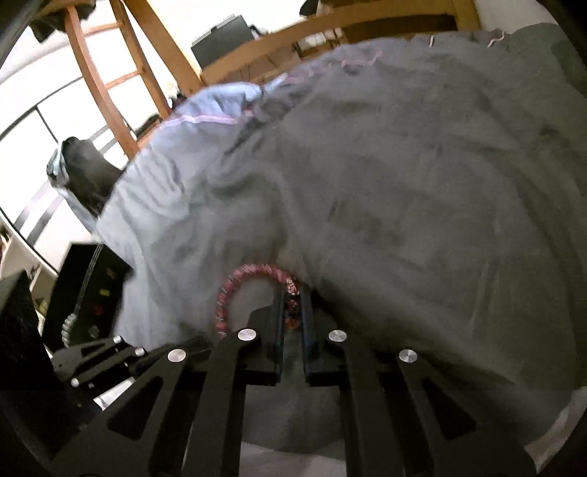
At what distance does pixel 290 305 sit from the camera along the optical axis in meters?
0.111

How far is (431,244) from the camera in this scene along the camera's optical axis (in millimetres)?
94

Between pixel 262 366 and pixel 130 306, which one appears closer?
pixel 262 366

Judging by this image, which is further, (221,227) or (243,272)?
(221,227)

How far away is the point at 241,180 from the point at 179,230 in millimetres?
81

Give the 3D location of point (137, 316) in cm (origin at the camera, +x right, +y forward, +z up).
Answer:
(-15.4, 17.6, -7.8)

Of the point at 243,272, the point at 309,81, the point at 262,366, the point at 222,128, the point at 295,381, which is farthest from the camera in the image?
the point at 222,128

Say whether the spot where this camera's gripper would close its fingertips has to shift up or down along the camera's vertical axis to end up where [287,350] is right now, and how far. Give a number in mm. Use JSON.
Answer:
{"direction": "down", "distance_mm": 23}

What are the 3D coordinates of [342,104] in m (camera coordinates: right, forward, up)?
(0.056, 0.228, 0.154)

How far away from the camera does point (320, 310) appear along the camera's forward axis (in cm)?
9.5

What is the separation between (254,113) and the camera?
0.333 m

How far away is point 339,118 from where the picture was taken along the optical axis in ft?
0.711

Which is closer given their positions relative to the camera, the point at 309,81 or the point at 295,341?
the point at 295,341

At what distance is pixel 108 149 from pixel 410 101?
2606 mm

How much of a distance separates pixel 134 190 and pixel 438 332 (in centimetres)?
45.4

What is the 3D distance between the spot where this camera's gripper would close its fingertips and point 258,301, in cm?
2.4

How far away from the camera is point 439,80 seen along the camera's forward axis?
0.594 ft

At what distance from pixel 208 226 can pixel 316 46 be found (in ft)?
6.172

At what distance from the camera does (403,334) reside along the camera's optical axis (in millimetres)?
72

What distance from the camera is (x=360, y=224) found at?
0.401 feet

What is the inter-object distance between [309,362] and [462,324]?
0.059 meters

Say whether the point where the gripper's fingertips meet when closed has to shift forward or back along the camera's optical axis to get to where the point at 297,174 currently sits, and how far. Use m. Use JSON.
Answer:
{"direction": "forward", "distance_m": 0.048}

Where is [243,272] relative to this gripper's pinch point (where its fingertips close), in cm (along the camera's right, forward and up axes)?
(-3.7, 2.6, 1.2)

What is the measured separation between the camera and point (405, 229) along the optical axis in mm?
107

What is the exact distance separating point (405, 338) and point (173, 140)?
1.645ft

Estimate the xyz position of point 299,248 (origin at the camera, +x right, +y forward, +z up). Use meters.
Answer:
(0.004, 0.136, -0.007)

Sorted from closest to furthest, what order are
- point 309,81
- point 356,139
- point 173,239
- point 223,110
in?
point 356,139 < point 173,239 < point 309,81 < point 223,110
